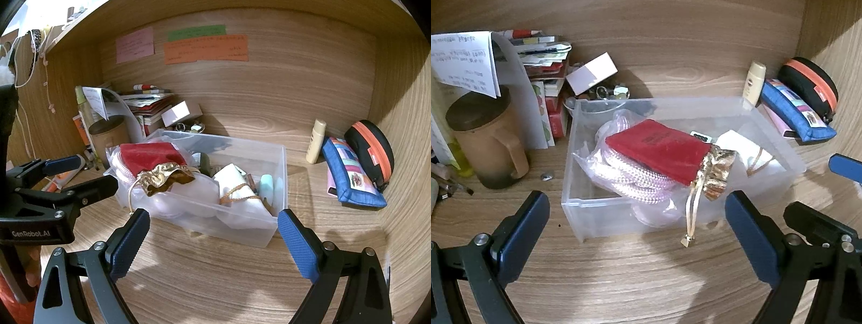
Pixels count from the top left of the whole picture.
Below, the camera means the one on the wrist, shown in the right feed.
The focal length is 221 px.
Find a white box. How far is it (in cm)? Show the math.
Location: (592, 72)
Edges: (585, 63), (597, 84)
Apparent size = √((597 − 585)² + (84 − 63)²) = 24 px
Actual size ≈ 3.4 cm
Depth = focal length × actual size ÷ apparent size = 221 × 3.4 ÷ 24 = 31.3 cm
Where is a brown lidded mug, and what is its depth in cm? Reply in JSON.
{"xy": [488, 139], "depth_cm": 19.7}
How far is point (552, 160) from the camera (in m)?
0.298
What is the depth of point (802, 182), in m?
0.266
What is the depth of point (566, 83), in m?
0.318
